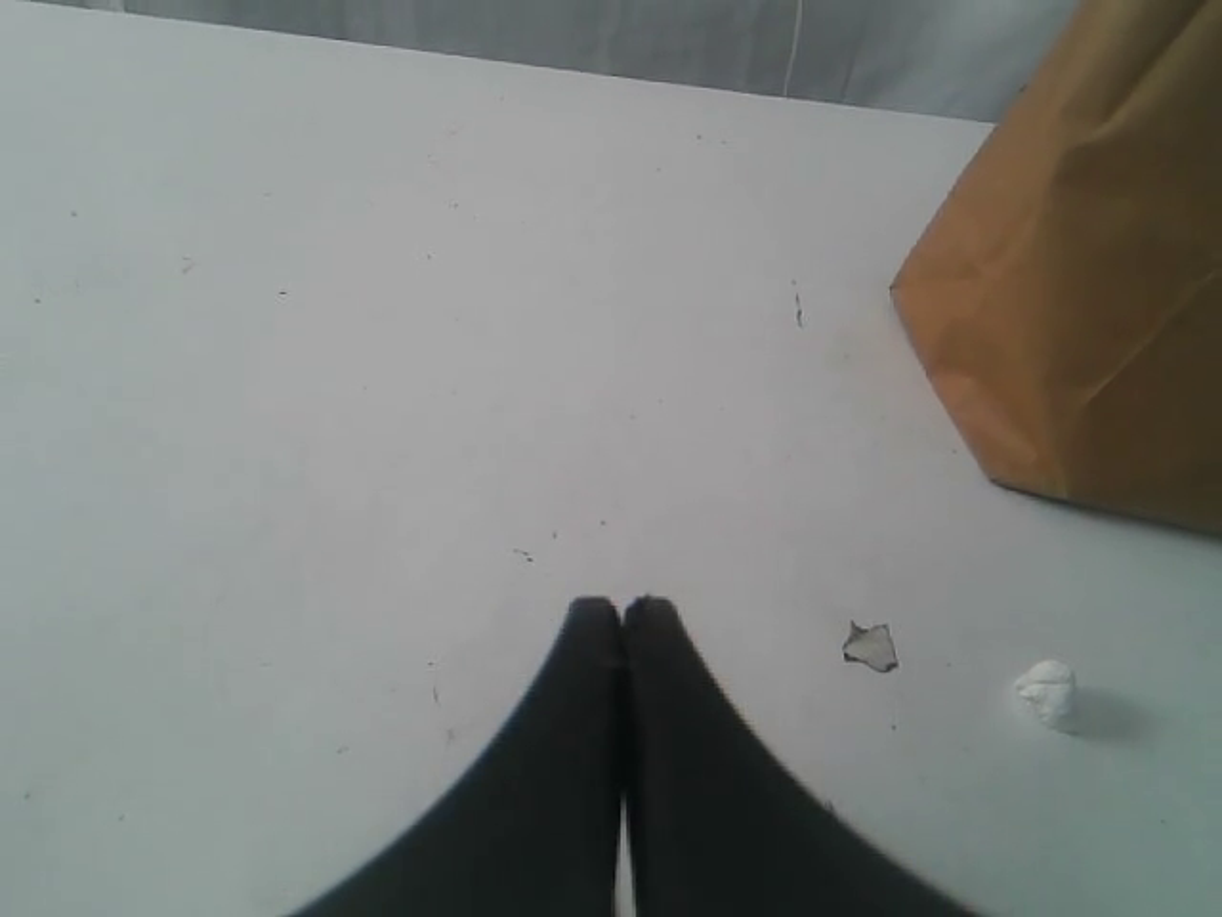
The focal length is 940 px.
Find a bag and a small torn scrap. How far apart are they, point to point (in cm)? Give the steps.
Bag: at (1058, 291), depth ≈ 39.1 cm
Small torn scrap: at (867, 644), depth ≈ 36.5 cm
Gap in the image plane ≈ 16.4 cm
Depth gap = 39.1 − 36.5 = 2.6 cm
Straight-line distance = √(gap in the image plane² + depth gap²) = √(16.4² + 2.6²) = 16.6 cm
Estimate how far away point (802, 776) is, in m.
0.324
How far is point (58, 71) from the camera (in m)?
0.631
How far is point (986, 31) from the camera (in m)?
0.723
